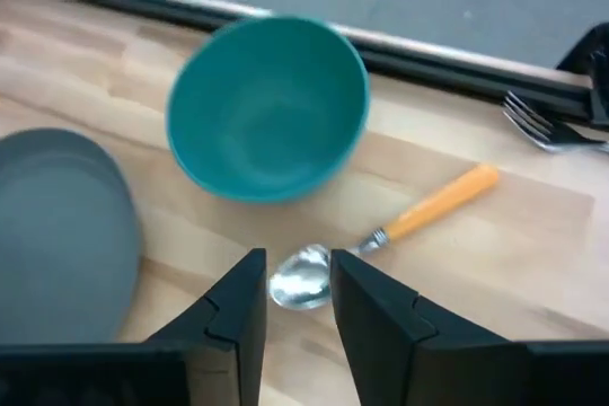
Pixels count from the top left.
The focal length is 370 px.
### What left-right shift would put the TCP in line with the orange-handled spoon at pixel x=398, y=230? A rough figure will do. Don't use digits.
Right eight centimetres

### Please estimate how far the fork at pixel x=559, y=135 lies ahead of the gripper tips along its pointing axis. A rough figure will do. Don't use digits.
Eighteen centimetres

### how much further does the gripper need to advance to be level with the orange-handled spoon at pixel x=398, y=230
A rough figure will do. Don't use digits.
Sixteen centimetres

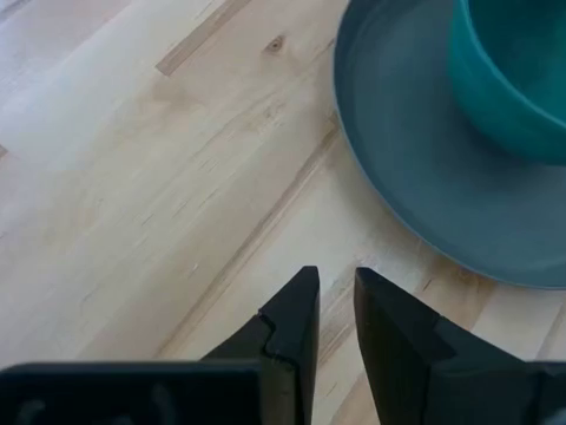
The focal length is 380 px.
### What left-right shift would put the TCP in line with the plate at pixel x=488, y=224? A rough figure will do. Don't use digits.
Right eleven centimetres

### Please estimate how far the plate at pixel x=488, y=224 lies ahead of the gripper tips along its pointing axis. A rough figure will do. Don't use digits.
Fourteen centimetres

